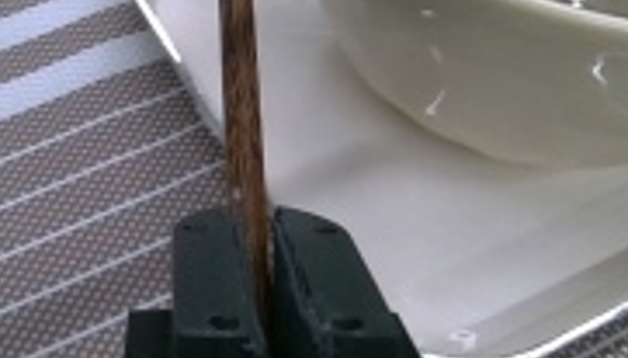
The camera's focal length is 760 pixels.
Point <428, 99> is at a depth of 160 millimetres.
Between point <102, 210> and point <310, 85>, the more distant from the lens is point <310, 85>.
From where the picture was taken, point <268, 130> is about 185 millimetres away.
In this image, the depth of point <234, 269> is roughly 87 millimetres.
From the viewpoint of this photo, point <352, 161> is 183 millimetres away.
